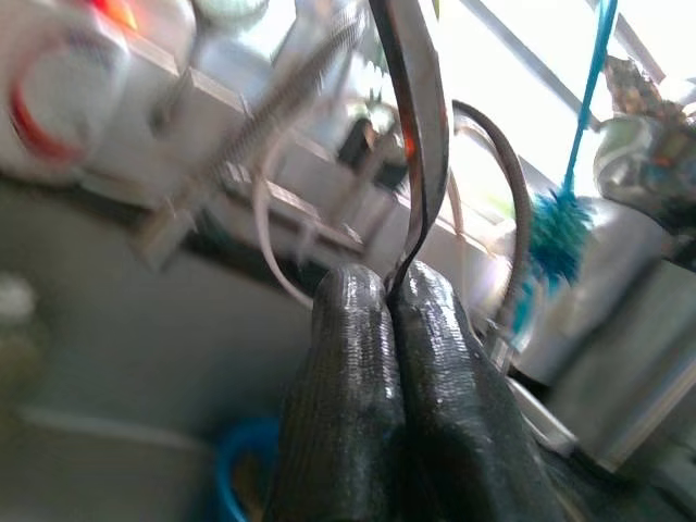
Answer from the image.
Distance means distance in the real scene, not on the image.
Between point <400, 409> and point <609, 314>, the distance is 20.0 inches.
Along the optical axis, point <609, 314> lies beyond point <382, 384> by 16.5 inches.
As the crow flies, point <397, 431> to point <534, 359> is 19.9 inches.
